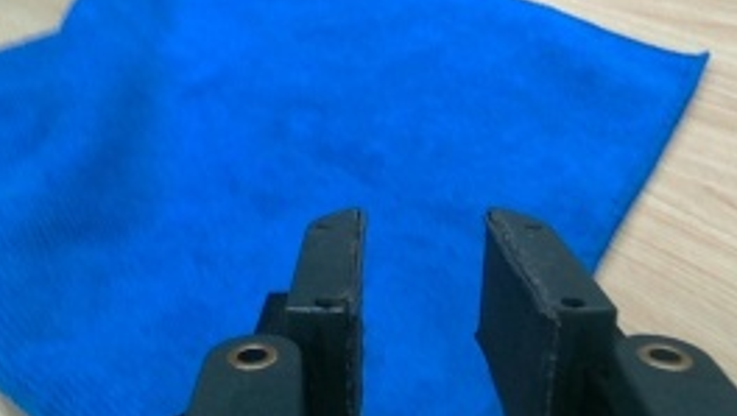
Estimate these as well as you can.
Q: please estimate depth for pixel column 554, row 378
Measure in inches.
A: 3.0 in.
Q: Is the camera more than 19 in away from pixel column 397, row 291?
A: No.
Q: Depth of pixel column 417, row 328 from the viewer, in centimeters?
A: 17.9 cm.
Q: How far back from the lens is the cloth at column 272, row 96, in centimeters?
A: 25.4 cm.
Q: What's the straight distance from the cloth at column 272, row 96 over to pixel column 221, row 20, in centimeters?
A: 6.4 cm.
